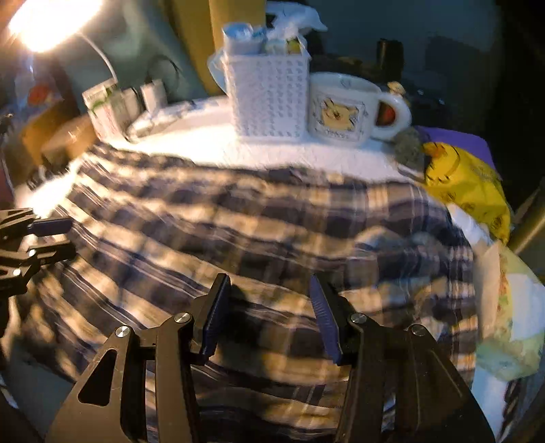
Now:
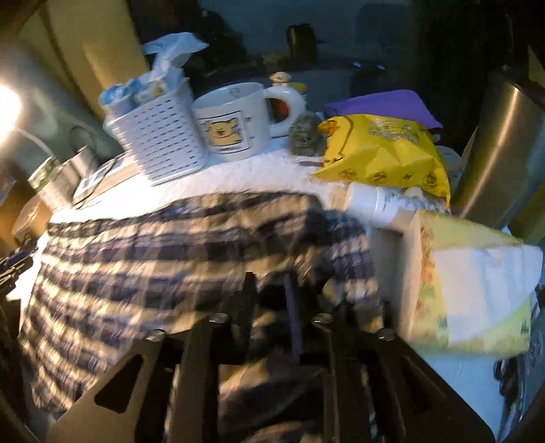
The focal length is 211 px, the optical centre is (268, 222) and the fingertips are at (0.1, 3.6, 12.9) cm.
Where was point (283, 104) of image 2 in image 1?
[391, 112]
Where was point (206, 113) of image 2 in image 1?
[331, 91]
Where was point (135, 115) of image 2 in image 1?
[258, 62]
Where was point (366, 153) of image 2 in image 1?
[468, 185]
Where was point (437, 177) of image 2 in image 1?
[503, 221]
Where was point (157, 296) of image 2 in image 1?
[261, 261]
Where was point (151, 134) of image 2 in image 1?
[267, 87]
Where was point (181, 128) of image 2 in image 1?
[300, 95]
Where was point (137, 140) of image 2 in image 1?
[248, 88]
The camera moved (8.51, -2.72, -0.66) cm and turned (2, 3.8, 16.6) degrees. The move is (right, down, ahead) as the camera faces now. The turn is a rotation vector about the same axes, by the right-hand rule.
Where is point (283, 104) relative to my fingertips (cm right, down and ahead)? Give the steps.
In image 1: (391, 112)
Lens distortion: too large to triangulate
Depth by eye ≈ 24.2 cm
Right of the camera ≈ 1.9 cm
Down from the camera ≈ -15.3 cm
From the fingertips = (right, down, depth) − fingertips = (1.9, -15.3, 24.2) − (0.1, 3.6, 12.9) = (1.8, -18.9, 11.3) cm
If I closed now, would that point be between the fingertips? no
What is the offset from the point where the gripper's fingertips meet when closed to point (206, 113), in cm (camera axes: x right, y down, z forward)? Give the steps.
In image 1: (331, 91)
Lens distortion: too large to triangulate
Depth by eye ≈ 21.1 cm
Right of the camera ≈ -7.2 cm
Down from the camera ≈ -12.5 cm
From the fingertips = (right, down, depth) − fingertips = (-7.2, -12.5, 21.1) − (0.1, 3.6, 12.9) = (-7.3, -16.1, 8.2) cm
If I closed now, would that point be between the fingertips? no
